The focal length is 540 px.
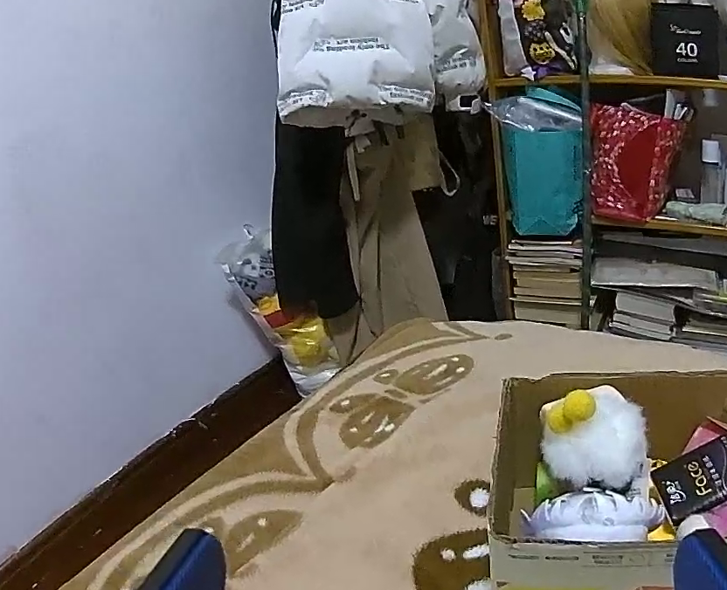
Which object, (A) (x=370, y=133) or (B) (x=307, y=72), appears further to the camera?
(A) (x=370, y=133)

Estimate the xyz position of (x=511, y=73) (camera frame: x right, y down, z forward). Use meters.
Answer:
(0.311, -0.509, 1.114)

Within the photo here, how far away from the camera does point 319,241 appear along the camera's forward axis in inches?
47.87

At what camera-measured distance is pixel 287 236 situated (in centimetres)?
121.8

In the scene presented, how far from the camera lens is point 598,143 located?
41.50 inches

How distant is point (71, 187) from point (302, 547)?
3.154 feet

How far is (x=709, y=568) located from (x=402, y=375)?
0.56m

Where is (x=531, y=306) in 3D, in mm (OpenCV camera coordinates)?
(401, 23, 1253)

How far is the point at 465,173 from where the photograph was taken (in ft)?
4.43

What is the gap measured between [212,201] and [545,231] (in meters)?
0.79

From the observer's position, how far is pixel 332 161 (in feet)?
3.86

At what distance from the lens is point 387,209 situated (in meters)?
1.26

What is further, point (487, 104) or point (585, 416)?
point (487, 104)

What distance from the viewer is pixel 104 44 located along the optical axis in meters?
1.01

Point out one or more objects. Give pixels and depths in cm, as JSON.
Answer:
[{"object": "white puffer jacket", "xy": [371, 3], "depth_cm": 90.3}, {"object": "white fluffy plush", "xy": [594, 443], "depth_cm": 24.7}, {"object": "wooden shelf", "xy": [706, 229], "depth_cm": 99.1}]

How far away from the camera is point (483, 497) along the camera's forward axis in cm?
39.9

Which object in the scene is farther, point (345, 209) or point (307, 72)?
point (345, 209)

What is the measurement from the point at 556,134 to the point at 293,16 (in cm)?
58.2
